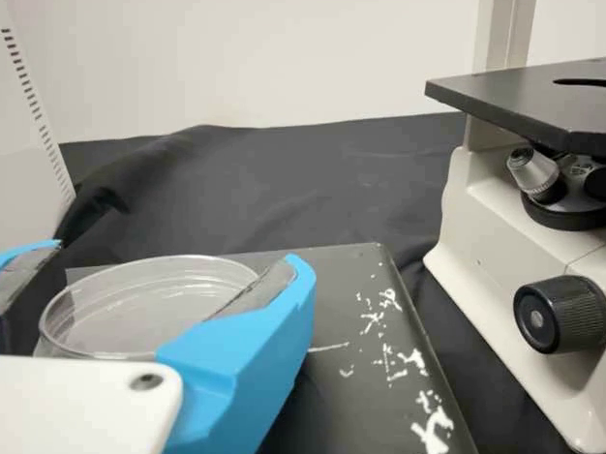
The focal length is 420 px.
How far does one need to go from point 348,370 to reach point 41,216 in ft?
1.453

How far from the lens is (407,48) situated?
877 millimetres

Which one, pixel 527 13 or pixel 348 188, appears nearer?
pixel 527 13

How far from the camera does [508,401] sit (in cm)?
27.7

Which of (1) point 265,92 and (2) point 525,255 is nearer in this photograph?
(2) point 525,255

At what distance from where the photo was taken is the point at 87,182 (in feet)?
1.952

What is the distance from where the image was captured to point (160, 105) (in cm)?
96.1

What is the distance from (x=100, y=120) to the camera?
98.4 centimetres

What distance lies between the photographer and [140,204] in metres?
0.611

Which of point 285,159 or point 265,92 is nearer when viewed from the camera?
point 285,159

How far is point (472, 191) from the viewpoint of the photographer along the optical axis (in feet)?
1.159

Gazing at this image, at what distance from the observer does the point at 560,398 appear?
0.864ft

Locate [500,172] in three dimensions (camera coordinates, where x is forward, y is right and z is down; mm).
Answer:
(350, 163, -45)

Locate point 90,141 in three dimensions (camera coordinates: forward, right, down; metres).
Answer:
(0.995, -0.498, -0.200)

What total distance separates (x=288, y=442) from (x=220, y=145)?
2.549 ft

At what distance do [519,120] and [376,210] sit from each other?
30.8 centimetres

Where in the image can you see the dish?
[145,305]

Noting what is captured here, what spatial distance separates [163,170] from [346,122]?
1.397 feet
